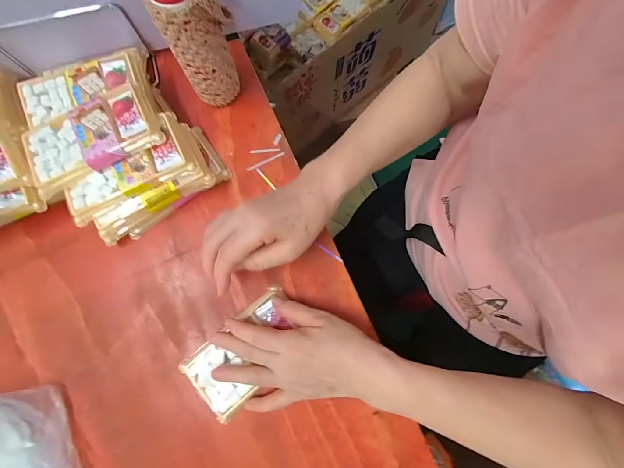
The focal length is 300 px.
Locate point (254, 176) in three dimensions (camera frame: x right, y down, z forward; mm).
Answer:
(-71, -71, 371)

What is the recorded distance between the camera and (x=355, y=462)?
31.8 centimetres

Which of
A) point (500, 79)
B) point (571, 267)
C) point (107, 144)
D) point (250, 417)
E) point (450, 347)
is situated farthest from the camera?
point (450, 347)

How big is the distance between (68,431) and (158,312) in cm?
14.3

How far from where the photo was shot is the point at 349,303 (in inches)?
13.67

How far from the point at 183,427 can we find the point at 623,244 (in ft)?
1.349

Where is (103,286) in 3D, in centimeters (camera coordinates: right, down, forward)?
(-24.4, 6.2, 34.9)

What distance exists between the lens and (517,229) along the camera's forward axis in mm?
240

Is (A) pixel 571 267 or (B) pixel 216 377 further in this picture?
(B) pixel 216 377

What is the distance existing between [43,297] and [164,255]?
140 mm

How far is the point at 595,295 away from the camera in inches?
7.75

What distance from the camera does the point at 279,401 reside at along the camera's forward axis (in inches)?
12.15

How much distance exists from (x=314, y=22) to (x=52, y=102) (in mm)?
670

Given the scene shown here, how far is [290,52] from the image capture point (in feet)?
2.591

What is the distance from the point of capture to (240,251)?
26.2cm

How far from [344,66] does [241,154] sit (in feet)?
1.175

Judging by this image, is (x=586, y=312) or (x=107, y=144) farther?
(x=107, y=144)

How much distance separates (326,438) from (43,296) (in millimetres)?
356

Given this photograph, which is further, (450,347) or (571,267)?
(450,347)

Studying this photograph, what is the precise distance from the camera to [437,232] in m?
0.380

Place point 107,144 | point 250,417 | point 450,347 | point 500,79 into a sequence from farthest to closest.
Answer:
point 450,347 > point 250,417 > point 107,144 > point 500,79

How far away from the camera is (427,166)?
1.489 ft

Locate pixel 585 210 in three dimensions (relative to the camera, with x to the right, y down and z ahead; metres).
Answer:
(0.165, -0.014, 0.180)
